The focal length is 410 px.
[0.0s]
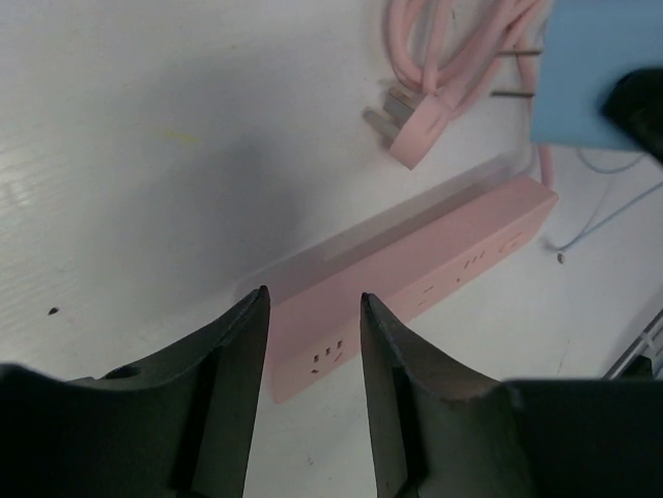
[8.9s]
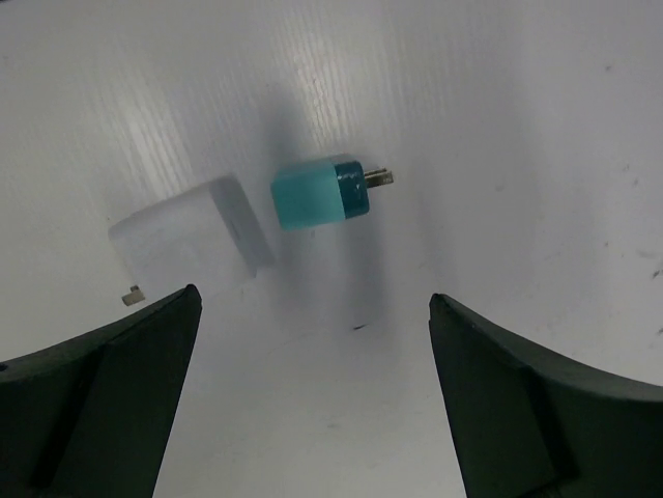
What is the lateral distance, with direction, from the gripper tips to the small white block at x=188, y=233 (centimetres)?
6.5 left
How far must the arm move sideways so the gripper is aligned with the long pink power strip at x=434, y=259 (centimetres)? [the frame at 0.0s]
5.9 right
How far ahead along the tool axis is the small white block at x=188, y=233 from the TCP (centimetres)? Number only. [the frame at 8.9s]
5.1
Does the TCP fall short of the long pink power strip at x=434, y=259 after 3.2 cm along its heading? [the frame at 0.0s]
Yes
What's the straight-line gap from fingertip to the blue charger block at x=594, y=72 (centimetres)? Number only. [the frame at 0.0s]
11.3
